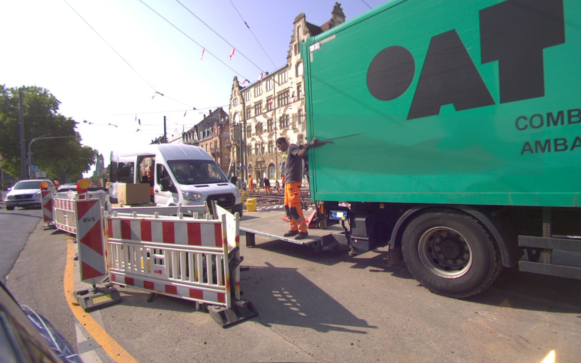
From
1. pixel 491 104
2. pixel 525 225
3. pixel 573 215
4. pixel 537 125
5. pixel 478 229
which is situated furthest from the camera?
pixel 525 225

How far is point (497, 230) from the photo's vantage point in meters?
3.10

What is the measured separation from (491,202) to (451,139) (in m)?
0.76

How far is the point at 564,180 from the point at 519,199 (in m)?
0.37

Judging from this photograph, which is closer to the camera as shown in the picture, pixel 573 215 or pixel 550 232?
pixel 573 215

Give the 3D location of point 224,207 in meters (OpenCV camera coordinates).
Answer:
(-1.80, 0.78, 8.81)

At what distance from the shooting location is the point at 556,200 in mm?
2736

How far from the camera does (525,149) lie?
2886 mm

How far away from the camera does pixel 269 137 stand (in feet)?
171

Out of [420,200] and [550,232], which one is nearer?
[550,232]

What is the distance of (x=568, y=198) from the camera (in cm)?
268

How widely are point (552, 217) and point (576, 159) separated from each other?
538 millimetres

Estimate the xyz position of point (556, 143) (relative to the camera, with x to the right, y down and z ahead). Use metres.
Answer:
(2.45, -0.33, 2.73)

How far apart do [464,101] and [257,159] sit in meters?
53.4

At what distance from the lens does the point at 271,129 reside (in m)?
51.9

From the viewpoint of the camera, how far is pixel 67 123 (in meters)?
51.2

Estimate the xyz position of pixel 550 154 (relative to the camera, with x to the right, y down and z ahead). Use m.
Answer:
(2.39, -0.23, 2.73)

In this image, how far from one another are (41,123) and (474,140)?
193ft

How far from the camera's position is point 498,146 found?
3.02 meters

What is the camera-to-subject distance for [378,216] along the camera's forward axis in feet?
15.7

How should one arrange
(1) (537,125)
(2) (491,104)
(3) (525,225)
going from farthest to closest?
(3) (525,225) → (2) (491,104) → (1) (537,125)

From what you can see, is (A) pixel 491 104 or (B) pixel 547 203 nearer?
(B) pixel 547 203

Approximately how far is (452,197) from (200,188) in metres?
6.94
